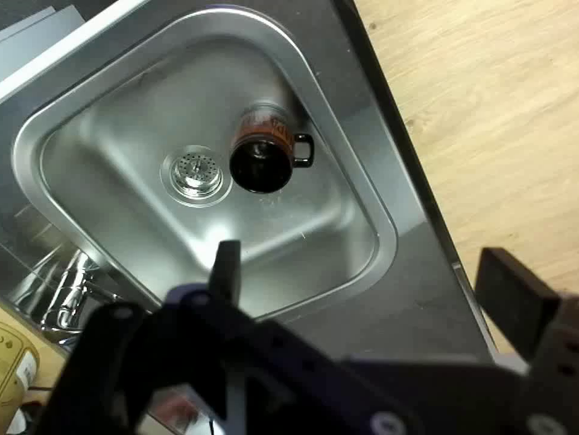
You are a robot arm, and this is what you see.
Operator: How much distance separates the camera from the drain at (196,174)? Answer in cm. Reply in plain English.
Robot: The camera is separated from the drain at (196,174) by 72.4 centimeters.
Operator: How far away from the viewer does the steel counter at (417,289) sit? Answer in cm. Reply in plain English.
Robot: Looking through the camera, the steel counter at (417,289) is about 69.6 centimeters away.
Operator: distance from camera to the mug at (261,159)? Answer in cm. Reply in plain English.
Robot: Seen from the camera, the mug at (261,159) lies at a depth of 59.4 centimeters.
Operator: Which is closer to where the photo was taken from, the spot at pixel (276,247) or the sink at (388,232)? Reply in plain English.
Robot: In the depth comparison of the spot at pixel (276,247) and the sink at (388,232), the closer one is the sink at (388,232).
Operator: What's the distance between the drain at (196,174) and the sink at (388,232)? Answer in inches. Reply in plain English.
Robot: Between the drain at (196,174) and the sink at (388,232), the distance is 12.6 inches.
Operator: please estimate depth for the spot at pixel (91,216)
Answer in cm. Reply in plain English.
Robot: Measured from the camera, the spot at pixel (91,216) is 65.3 centimeters away.
